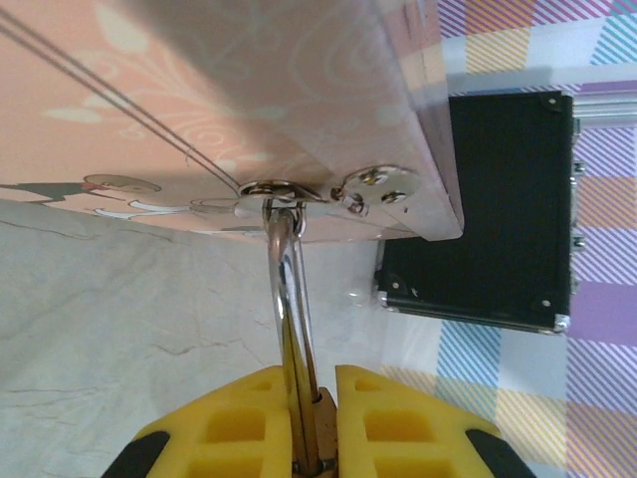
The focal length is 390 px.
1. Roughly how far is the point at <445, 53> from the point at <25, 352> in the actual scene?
67.2 cm
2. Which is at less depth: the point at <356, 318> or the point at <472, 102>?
the point at <356, 318>
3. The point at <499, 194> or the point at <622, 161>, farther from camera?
the point at <622, 161>
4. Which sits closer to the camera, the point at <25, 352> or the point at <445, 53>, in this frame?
the point at <25, 352>
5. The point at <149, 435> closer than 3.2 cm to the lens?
no
